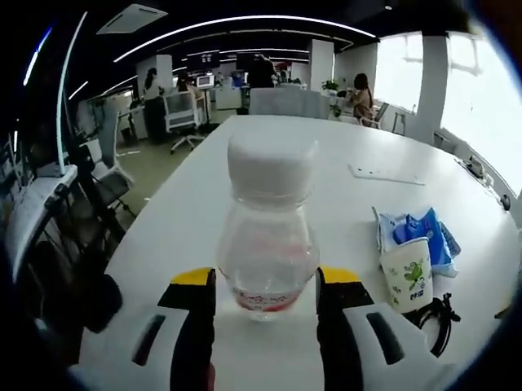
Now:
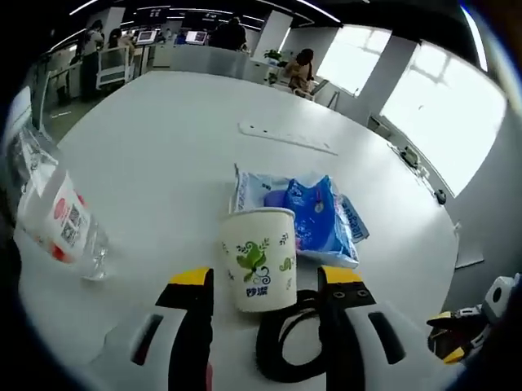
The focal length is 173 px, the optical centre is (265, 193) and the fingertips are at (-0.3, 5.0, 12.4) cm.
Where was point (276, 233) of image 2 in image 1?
[424, 254]
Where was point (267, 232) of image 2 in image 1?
[420, 254]
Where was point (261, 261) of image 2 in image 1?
[420, 273]
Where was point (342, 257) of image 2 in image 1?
[451, 267]
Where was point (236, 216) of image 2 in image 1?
[401, 247]
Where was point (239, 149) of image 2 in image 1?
[358, 192]
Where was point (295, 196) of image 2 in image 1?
[412, 228]
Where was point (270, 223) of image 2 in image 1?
[420, 248]
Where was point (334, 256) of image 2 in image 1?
[447, 267]
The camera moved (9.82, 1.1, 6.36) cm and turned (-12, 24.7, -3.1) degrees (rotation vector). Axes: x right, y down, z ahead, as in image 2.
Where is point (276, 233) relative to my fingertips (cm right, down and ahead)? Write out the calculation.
Match in image 1: (424, 254)
Lens distortion: too large to triangulate
Depth ≈ 13.2 cm
Right of the camera = (x − centre x) × depth ÷ focal length = (276 − 265) × 13.2 ÷ 173 = 0.8 cm
Down from the camera = (y − centre y) × depth ÷ focal length = (233 − 193) × 13.2 ÷ 173 = 3.1 cm
Offset = (right, down, depth) − fingertips = (0.8, 3.1, 13.2) − (-0.3, 5.0, 12.4) = (1.1, -1.9, 0.8) cm
Between the fingers? no
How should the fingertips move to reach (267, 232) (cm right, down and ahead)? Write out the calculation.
Match in image 1: (420, 254)
Lens distortion: too large to triangulate
Depth ≈ 13.1 cm
Right of the camera = (x − centre x) × depth ÷ focal length = (267 − 265) × 13.1 ÷ 173 = 0.2 cm
Down from the camera = (y − centre y) × depth ÷ focal length = (232 − 193) × 13.1 ÷ 173 = 3.0 cm
Offset = (right, down, depth) − fingertips = (0.2, 3.0, 13.1) − (-0.3, 5.0, 12.4) = (0.5, -2.0, 0.7) cm
Between the fingers? no
